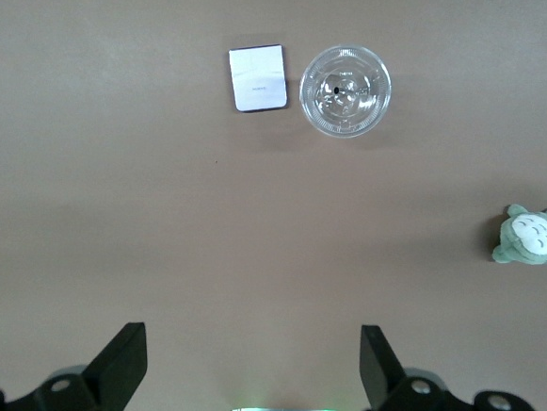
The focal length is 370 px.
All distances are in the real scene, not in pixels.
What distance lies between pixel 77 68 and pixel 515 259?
713 mm

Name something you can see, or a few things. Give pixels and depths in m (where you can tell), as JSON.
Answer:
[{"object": "phone", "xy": [258, 77], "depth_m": 0.520}, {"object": "clear cup", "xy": [345, 90]}, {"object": "grey-green plush", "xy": [533, 238], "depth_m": 0.500}]

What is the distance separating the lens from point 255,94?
0.53m

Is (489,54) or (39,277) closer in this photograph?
(489,54)

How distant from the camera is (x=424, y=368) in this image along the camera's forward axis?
63.9 centimetres

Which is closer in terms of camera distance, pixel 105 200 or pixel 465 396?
pixel 105 200

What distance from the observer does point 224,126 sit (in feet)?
1.81

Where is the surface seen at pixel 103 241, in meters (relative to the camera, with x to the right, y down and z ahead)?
(-0.284, 0.060, 0.611)

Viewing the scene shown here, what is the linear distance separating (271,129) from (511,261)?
0.42 metres

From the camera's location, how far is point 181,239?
1.974 ft

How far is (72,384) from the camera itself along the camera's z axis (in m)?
0.11

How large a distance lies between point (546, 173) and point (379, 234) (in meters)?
0.27

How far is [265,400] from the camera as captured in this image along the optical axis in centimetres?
67.6

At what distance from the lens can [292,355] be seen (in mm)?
647

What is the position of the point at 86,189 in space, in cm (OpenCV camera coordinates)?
(-30.1, -2.5, 58.8)

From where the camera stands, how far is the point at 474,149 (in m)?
0.54

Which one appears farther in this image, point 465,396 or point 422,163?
point 465,396

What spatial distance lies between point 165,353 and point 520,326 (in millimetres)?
620
